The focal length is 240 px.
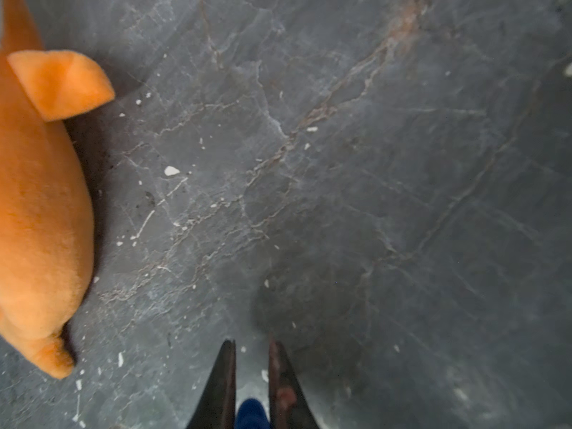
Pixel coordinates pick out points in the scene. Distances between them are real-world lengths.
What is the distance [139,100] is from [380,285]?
152 millimetres

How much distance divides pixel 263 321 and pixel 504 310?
87 mm

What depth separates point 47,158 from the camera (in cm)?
9.8

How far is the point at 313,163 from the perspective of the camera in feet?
0.35

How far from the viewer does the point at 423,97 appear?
0.329 ft

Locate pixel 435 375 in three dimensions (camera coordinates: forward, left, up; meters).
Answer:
(0.094, -0.053, -0.054)

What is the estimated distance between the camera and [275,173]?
4.36 inches

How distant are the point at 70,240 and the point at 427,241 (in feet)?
0.52

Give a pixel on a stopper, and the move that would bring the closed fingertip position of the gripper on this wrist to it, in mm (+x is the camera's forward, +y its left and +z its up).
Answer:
(250, 412), offset (-35, -2, 4)

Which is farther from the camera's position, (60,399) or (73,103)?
(60,399)

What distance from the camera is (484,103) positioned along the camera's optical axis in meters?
0.10

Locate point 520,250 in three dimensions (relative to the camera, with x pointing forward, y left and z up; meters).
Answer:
(0.092, -0.078, -0.011)

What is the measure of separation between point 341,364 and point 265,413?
3.9 cm

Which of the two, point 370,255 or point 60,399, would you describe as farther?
point 60,399

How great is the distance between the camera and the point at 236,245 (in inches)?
4.43

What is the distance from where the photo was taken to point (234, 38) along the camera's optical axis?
0.12 metres

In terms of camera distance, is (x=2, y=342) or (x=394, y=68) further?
(x=2, y=342)

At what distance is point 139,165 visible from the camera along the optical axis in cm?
12.7
